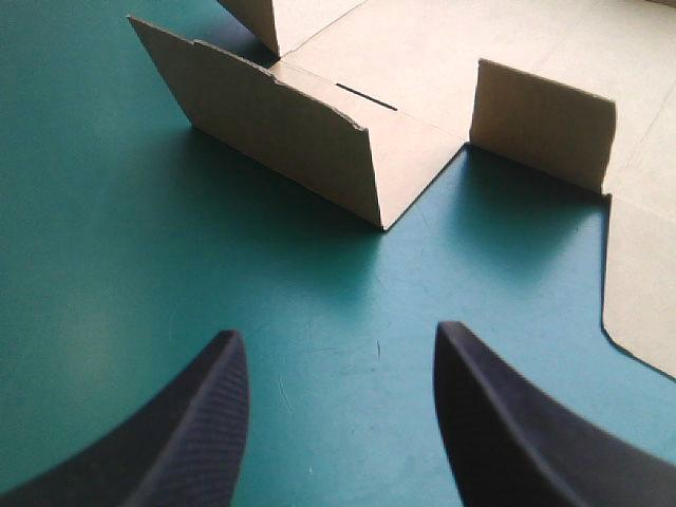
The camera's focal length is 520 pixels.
### Does the camera see the spot at pixel (96, 306) at a greater distance than the spot at pixel (474, 36)? (yes/no)
no

### Does the camera see the spot at pixel (355, 112) at a greater distance than the spot at pixel (416, 247)? (yes/no)
yes

### Does the camera see the spot at pixel (557, 359) at a greater distance than the spot at pixel (378, 175)? (yes/no)
no

